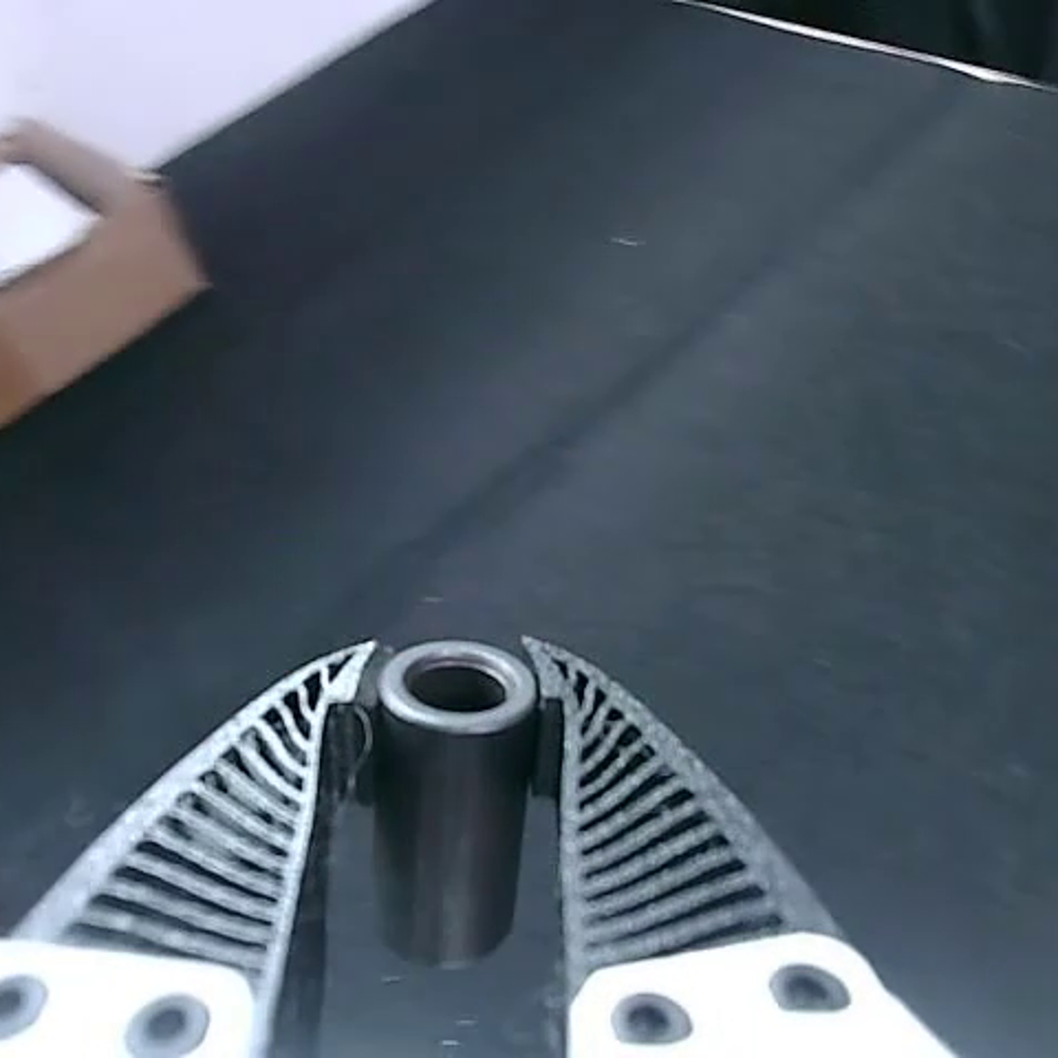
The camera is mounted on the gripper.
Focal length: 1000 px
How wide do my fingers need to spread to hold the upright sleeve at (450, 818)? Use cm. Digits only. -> 2.0
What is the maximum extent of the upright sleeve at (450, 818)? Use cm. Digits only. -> 4.2
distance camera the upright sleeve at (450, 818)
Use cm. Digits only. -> 12.1
